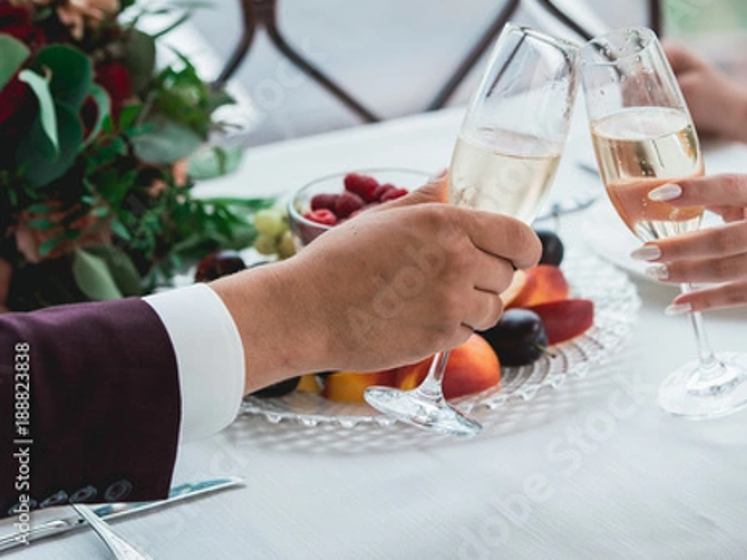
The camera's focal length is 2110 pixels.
Checking: how far is the white shirt cuff from my camera right now?
Looks like 112 centimetres.

Check: the clear glass plate nearer than 300 centimetres to camera? Reply YES or NO.
YES

Guess how far the fruit platter is from the lens.
About 125 centimetres from the camera.

